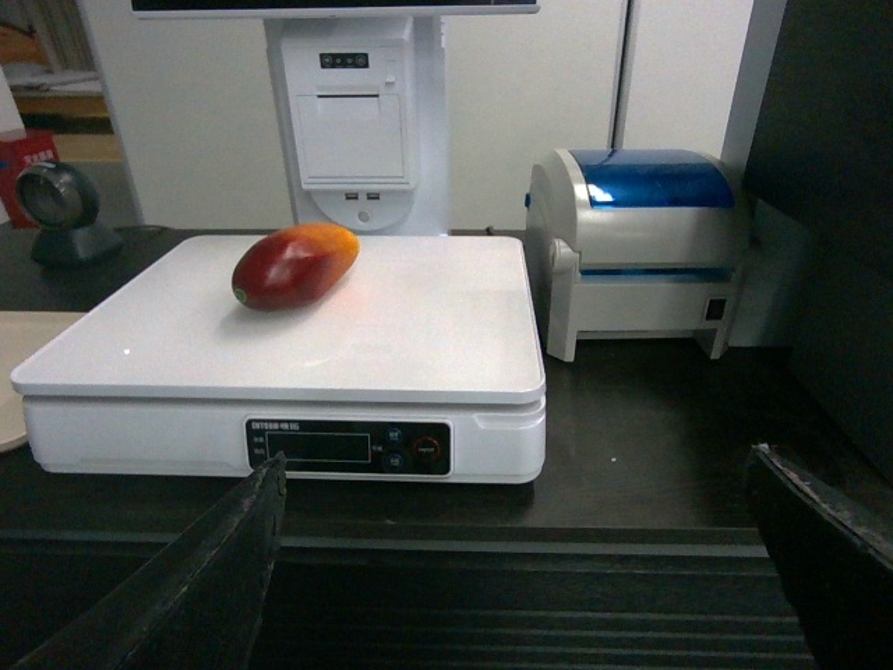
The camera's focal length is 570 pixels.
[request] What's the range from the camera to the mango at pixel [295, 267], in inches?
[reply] 16.4 in
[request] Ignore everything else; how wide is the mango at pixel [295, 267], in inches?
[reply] 2.4 in
